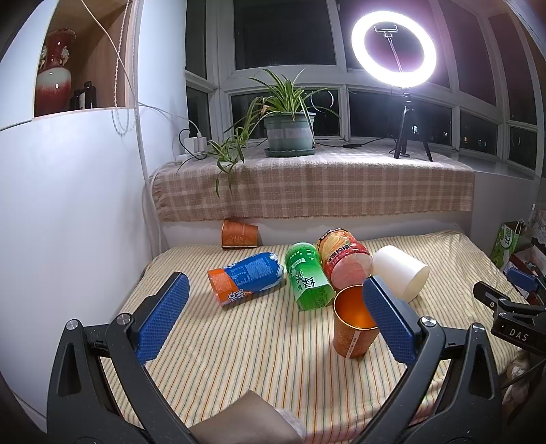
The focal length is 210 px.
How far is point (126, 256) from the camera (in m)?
0.403
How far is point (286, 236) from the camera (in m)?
0.517
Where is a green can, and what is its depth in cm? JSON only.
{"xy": [307, 280], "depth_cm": 30.0}
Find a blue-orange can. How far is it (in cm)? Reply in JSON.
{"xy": [245, 278], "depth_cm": 32.4}
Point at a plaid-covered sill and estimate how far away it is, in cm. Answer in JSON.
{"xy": [307, 183], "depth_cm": 46.3}
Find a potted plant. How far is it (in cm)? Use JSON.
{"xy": [290, 133], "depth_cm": 51.1}
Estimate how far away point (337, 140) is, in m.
1.121
